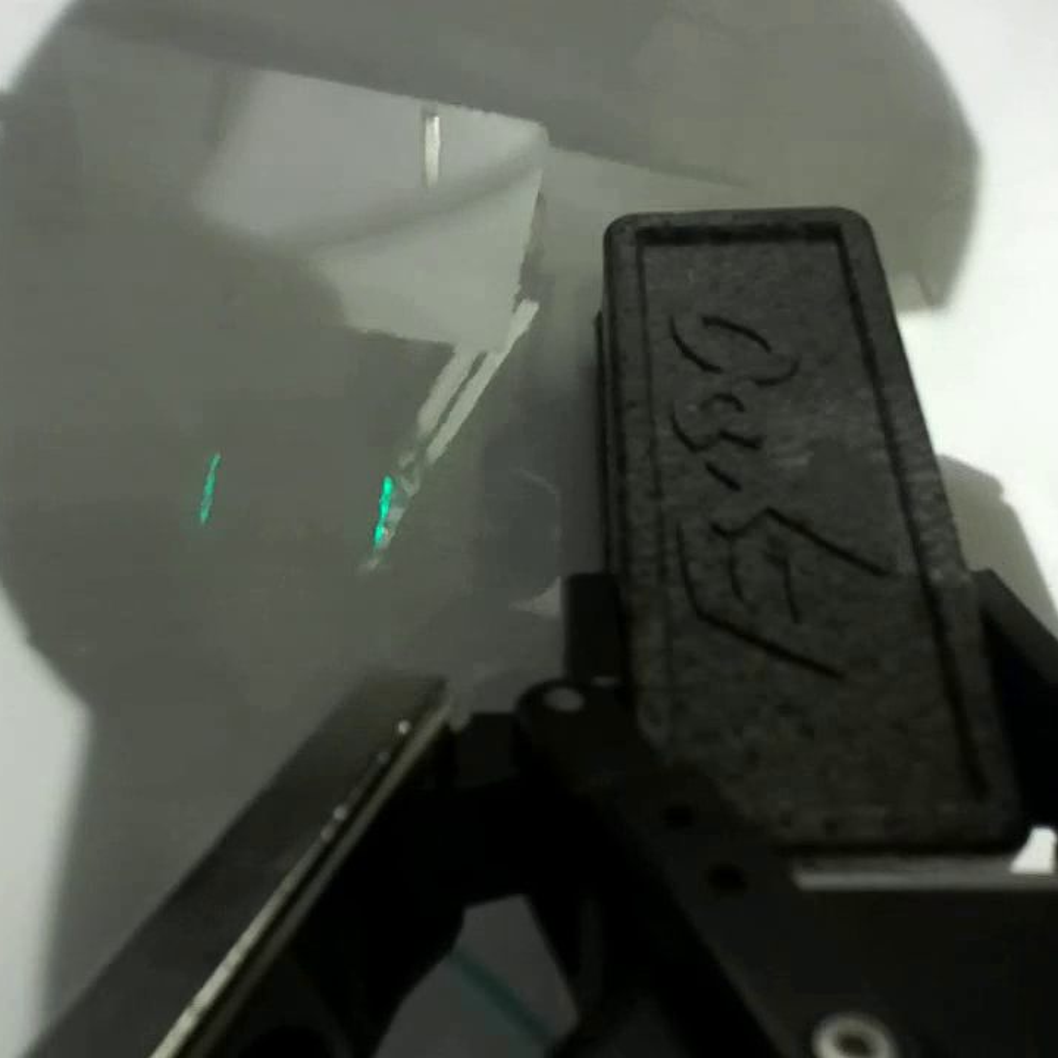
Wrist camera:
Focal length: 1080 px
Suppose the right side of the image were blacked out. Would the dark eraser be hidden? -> yes
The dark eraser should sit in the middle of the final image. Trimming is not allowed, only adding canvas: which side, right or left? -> right
